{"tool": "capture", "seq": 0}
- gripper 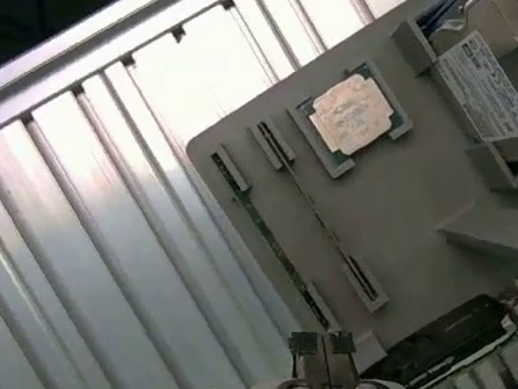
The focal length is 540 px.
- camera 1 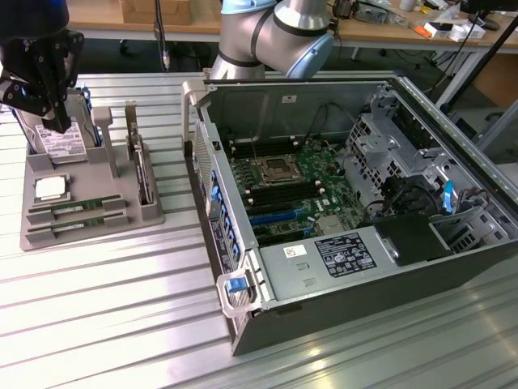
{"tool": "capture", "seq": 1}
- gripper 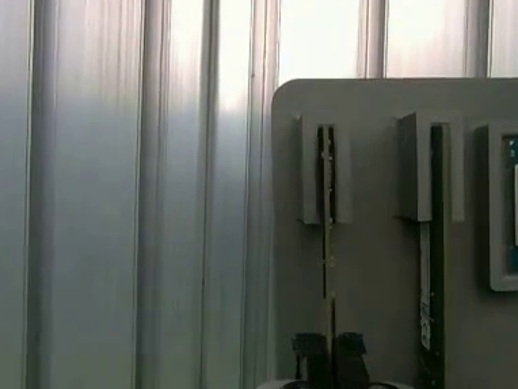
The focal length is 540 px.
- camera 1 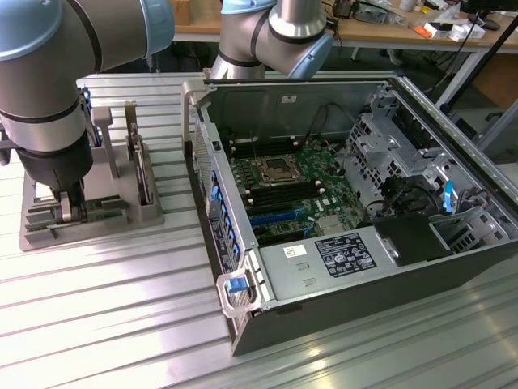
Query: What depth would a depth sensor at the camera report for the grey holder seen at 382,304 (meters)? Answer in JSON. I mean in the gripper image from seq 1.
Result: {"value_m": 0.187}
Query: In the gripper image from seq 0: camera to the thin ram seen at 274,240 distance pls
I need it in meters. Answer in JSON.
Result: {"value_m": 0.357}
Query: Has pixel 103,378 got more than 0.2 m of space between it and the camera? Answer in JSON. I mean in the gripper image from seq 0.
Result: {"value": true}
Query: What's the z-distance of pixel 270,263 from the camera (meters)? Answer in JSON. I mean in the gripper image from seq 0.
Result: {"value_m": 0.359}
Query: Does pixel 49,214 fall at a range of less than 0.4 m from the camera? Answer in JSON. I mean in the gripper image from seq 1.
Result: {"value": true}
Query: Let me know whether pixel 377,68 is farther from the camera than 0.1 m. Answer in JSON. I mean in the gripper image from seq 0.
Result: {"value": true}
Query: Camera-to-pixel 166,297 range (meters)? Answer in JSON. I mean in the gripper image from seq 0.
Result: {"value_m": 0.369}
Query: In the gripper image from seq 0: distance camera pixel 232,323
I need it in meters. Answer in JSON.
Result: {"value_m": 0.367}
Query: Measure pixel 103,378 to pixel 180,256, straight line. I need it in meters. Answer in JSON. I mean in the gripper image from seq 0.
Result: {"value_m": 0.098}
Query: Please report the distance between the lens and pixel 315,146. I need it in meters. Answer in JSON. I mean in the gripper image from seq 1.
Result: {"value_m": 0.170}
